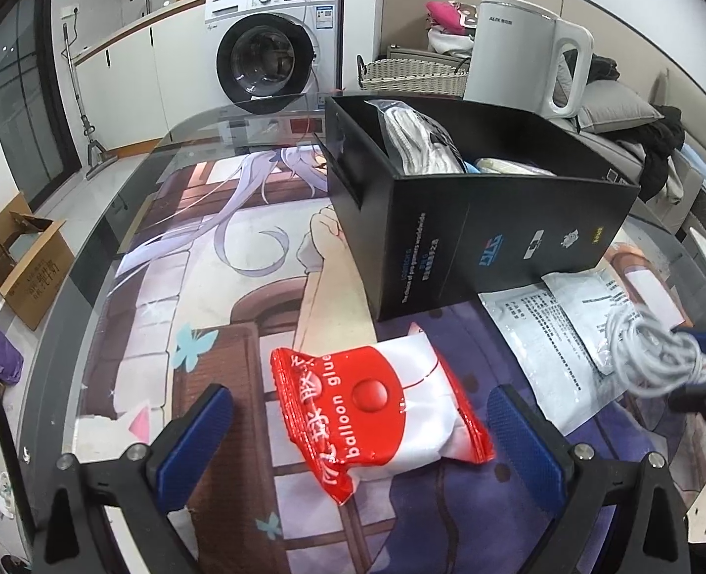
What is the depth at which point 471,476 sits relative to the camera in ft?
0.307

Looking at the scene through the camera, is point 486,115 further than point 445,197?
Yes

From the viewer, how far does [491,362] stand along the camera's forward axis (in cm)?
12.7

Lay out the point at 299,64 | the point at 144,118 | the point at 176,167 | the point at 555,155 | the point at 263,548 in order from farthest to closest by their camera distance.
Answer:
the point at 144,118 → the point at 299,64 → the point at 176,167 → the point at 555,155 → the point at 263,548

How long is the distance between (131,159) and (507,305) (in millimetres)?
2247

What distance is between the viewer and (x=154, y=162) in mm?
301

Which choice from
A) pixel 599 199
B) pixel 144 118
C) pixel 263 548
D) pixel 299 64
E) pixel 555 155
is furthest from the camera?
pixel 144 118

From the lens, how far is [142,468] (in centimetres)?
5.5

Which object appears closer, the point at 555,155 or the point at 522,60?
the point at 555,155

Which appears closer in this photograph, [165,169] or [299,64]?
[165,169]

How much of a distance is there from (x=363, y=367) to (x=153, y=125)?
201.2 centimetres

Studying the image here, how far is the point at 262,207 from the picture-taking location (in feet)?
0.677

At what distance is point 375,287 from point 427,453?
0.240ft

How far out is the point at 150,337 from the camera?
0.437 feet

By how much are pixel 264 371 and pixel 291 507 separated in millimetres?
59

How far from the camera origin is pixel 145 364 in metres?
0.123

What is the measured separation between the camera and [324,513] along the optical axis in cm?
8.6

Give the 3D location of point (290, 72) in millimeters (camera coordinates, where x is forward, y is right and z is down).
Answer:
(1010, -264, -889)

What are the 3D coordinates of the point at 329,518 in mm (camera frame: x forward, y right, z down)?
(84, -9, 82)

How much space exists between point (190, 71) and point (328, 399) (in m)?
1.735

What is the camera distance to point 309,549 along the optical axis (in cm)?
7.6

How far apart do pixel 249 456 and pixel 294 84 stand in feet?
4.320

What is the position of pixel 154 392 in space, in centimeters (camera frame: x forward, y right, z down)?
(11.4, -9.3, 4.8)
